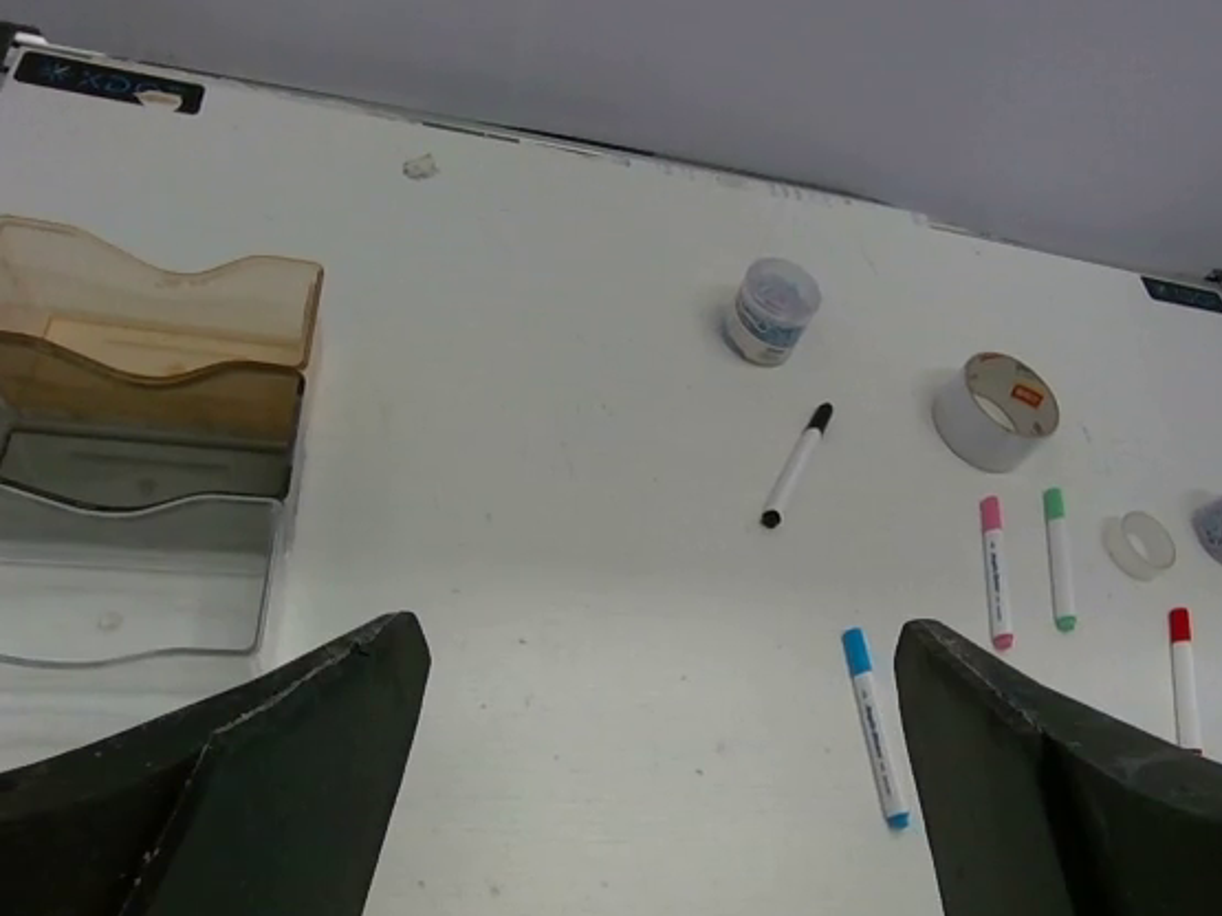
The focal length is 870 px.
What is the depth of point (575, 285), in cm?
63.3
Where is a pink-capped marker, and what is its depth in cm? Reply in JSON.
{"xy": [991, 511], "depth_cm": 64.3}
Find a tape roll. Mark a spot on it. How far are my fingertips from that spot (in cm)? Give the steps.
Where the fingertips would meet: pixel (657, 634), depth ~ 14.9 cm
Tape roll: pixel (1005, 428), depth ~ 63.4 cm
Forward = object depth - fingertip depth = 63.4 - 14.9 = 48.5 cm
Right of the fingertips ~ 23.8 cm
Down from the fingertips ~ -9.7 cm
Straight-line distance = sqrt(forward**2 + right**2 + down**2) = sqrt(48.5**2 + 23.8**2 + (-9.7)**2) = 54.9 cm
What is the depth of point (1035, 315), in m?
0.794
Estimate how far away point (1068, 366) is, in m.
0.771
